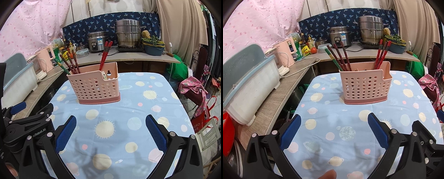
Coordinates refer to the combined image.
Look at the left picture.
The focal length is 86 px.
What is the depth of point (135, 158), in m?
0.174
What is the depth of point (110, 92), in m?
0.325
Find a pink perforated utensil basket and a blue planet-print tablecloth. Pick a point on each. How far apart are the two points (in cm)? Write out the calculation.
Pink perforated utensil basket: at (95, 88), depth: about 30.7 cm
Blue planet-print tablecloth: at (124, 110), depth: about 31.1 cm
Offset across the image: about 13.3 cm
Depth offset = 31.1 - 30.7 = 0.4 cm
Distance = sqrt(offset across the image^2 + depth offset^2) = sqrt(13.3^2 + 0.4^2) = 13.3 cm
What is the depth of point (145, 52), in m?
0.804
